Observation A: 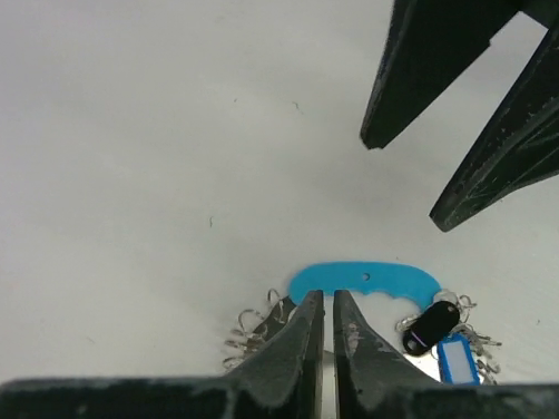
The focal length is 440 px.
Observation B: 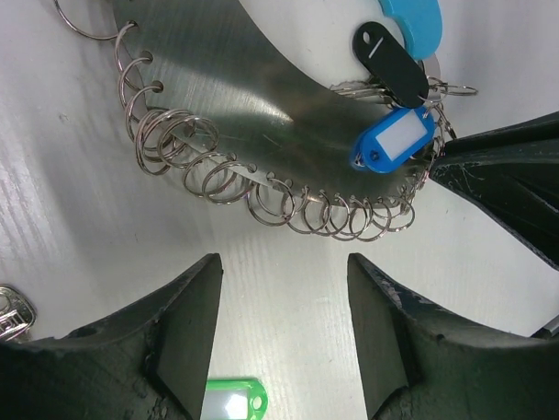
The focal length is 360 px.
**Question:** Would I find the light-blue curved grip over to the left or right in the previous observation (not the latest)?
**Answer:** Right

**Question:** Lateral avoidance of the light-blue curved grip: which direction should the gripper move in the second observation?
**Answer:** Left

